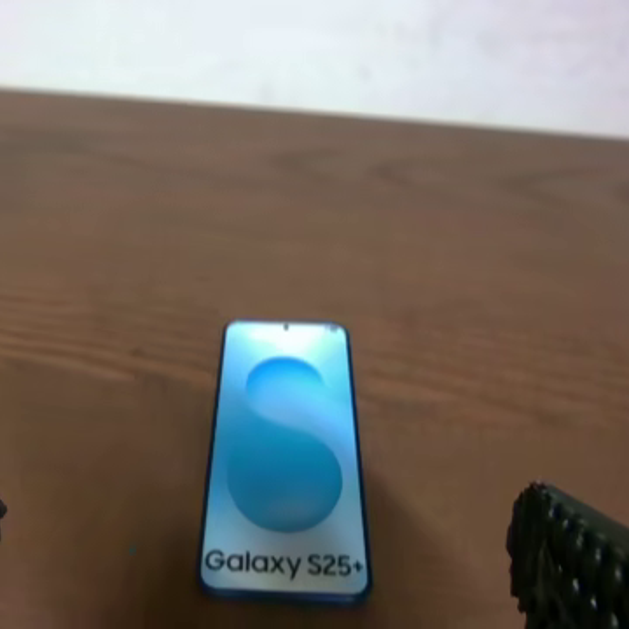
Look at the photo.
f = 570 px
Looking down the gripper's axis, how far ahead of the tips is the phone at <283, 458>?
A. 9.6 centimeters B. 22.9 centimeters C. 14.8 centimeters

C.

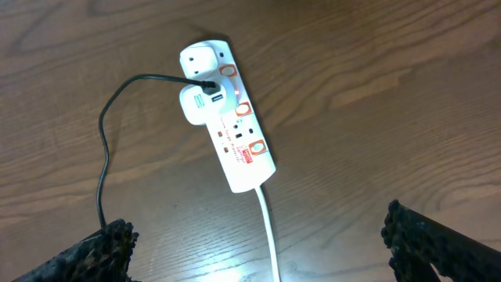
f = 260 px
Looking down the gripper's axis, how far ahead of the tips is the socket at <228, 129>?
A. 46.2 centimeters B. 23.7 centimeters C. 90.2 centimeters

B.

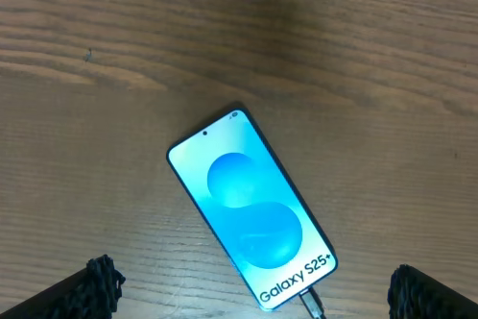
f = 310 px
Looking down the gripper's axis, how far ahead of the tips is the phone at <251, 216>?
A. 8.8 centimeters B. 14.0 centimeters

B.

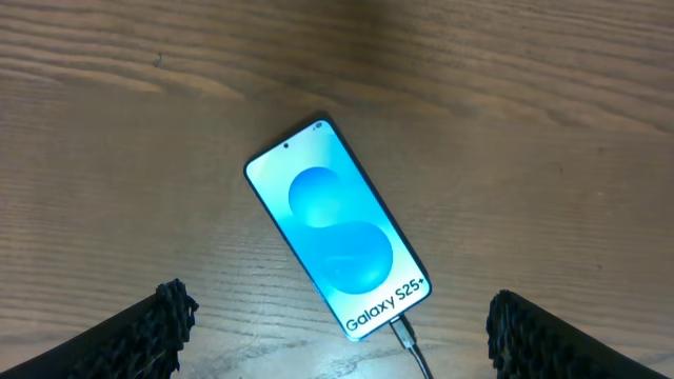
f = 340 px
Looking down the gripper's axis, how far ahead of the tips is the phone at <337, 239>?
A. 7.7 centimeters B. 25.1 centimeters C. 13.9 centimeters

C.

